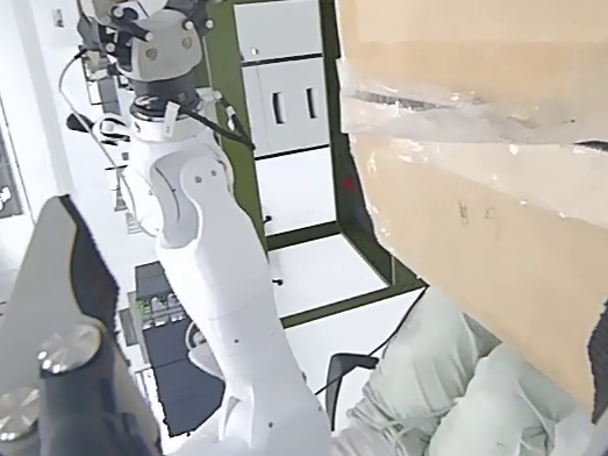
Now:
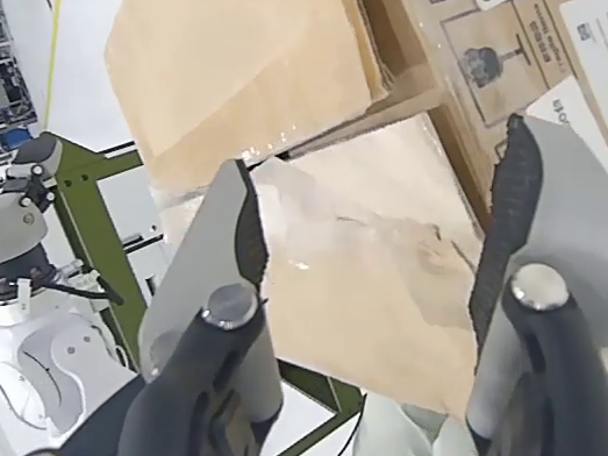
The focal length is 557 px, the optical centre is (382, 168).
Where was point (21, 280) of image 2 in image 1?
[171, 104]
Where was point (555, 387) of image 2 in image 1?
on the gripper
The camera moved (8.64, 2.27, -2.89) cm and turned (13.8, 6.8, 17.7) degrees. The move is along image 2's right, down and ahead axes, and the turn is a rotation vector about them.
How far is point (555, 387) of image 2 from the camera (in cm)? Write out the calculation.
Same point in image 1: it moves with the camera, so can't triangulate
Estimated depth ~ 7.2 cm
